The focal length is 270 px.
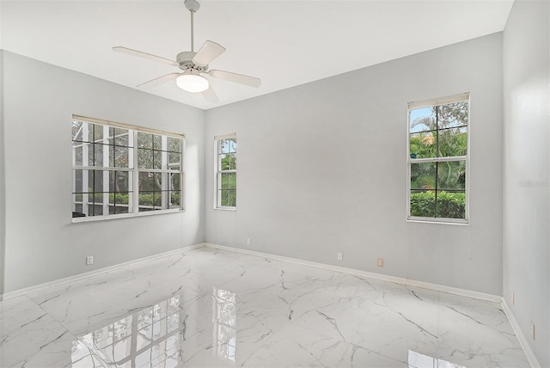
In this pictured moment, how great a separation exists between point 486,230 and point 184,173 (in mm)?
4825

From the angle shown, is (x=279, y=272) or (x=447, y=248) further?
(x=279, y=272)

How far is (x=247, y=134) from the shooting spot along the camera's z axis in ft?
16.5

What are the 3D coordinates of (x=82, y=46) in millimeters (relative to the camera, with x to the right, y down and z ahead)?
(-2214, -1590, 3066)

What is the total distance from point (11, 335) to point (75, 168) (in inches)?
85.9

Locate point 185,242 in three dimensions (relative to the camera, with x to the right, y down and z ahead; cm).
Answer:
(-178, 117, 527)

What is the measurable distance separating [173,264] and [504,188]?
457 cm

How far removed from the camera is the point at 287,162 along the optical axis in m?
4.52

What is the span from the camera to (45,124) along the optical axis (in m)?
3.43

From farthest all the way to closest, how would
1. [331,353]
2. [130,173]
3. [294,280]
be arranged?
[130,173]
[294,280]
[331,353]

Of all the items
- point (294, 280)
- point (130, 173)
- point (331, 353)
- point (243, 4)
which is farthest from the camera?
point (130, 173)

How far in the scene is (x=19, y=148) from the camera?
127 inches

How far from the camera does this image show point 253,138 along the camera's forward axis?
195 inches

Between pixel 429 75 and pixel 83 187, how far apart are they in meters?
4.96

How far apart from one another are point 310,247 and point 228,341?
2.29 m

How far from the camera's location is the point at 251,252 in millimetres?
4977

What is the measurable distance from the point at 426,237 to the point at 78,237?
4657mm

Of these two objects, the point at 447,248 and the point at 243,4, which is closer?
the point at 243,4

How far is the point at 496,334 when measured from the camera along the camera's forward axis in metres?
2.29

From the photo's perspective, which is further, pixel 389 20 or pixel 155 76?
pixel 155 76

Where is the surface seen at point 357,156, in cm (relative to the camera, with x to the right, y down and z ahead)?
(117, -40, 381)

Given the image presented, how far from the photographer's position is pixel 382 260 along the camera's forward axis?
358 cm

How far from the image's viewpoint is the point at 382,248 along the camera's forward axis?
3588 millimetres
